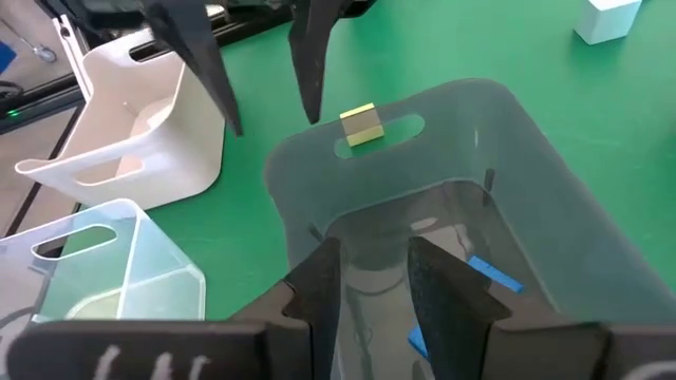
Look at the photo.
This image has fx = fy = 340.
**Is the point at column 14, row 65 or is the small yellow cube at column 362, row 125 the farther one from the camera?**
point at column 14, row 65

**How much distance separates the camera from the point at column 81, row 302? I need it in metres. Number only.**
0.270

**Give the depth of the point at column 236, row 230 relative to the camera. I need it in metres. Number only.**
0.275

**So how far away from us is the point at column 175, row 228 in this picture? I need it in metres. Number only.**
0.294

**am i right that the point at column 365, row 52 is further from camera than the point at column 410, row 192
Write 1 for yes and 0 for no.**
1

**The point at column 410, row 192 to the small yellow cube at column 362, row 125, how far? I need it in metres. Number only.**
0.071

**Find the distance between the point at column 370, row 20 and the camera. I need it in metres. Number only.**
0.399

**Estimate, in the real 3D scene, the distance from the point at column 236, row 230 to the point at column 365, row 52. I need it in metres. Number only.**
0.230

